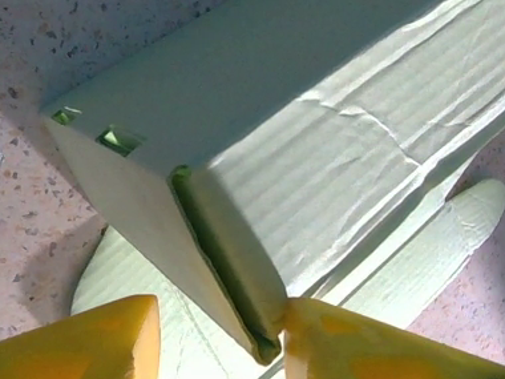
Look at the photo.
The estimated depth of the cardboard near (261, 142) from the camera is 87mm.
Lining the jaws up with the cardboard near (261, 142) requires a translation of 7mm right and 32mm up.
